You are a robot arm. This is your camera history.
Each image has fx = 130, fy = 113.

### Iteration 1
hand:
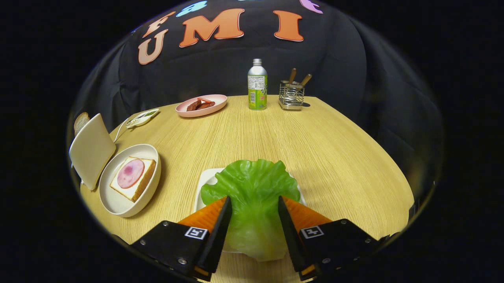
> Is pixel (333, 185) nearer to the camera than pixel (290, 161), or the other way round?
Going with pixel (333, 185).
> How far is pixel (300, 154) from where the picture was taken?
Pixel (300, 154) sits about 238 millimetres away.

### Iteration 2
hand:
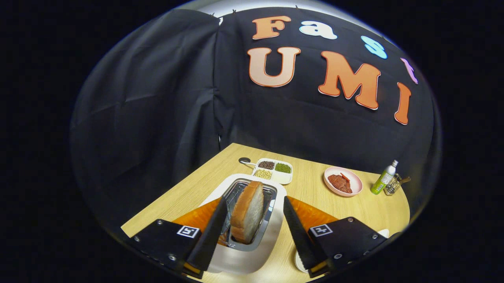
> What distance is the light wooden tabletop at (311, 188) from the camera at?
The light wooden tabletop at (311, 188) sits about 449 millimetres away.
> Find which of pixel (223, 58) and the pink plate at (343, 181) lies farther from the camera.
Pixel (223, 58) is deeper.
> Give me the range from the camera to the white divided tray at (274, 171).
It's 510 millimetres away.
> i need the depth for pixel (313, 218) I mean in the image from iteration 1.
Close to 86 millimetres.
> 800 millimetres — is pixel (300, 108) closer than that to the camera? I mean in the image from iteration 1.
Yes.
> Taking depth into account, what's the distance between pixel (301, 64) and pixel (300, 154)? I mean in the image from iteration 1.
Close to 616 millimetres.
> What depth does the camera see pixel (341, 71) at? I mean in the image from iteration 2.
448 millimetres.
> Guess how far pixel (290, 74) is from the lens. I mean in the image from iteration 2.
Looks like 606 millimetres.
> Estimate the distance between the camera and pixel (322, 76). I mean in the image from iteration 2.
It's about 522 millimetres away.
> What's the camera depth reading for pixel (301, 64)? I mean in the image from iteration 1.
It's roughly 526 millimetres from the lens.
